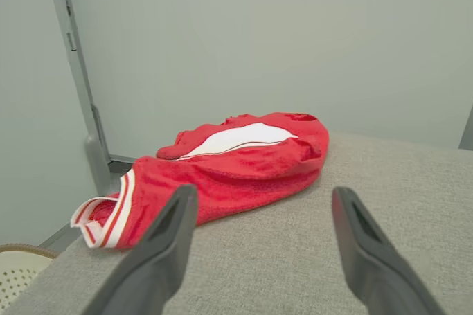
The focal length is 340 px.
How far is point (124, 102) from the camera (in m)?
0.932
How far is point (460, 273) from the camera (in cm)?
25.8
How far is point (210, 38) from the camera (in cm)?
78.0
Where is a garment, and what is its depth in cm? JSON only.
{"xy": [249, 159], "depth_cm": 34.8}
